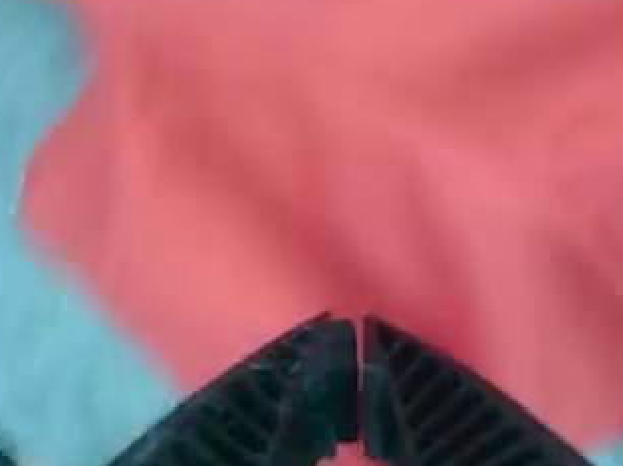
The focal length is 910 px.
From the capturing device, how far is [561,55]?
16.6 cm

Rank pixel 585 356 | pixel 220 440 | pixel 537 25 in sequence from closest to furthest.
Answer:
1. pixel 220 440
2. pixel 537 25
3. pixel 585 356

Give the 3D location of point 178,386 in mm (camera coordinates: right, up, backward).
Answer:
(-29, -33, -205)

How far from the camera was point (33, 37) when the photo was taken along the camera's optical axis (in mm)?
175

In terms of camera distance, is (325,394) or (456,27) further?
(456,27)

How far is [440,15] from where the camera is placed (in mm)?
165

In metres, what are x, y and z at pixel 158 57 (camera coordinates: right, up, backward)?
(-0.028, 0.033, -0.174)

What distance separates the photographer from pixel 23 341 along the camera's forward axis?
0.671 feet

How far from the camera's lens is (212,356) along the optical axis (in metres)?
0.201

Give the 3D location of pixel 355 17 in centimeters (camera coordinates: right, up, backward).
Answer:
(0.8, 3.9, -16.7)

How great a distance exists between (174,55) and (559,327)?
0.094m

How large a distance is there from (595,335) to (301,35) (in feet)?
0.284

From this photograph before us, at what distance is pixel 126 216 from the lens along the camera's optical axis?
189 millimetres

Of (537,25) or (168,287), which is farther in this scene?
(168,287)

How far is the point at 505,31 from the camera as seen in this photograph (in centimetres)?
16.5

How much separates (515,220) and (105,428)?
10.4 cm

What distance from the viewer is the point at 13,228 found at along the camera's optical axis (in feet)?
0.633

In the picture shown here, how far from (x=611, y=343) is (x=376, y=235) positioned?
0.184 feet

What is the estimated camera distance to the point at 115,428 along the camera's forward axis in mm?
212

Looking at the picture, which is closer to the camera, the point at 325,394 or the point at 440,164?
the point at 325,394

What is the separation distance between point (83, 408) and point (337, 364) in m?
0.103

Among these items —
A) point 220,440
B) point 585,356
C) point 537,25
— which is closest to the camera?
point 220,440
